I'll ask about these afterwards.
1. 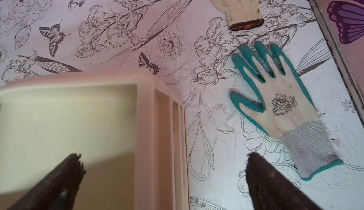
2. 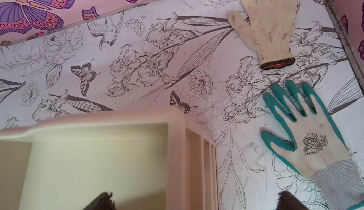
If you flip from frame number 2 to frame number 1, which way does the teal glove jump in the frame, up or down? up
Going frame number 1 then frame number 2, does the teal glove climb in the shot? no
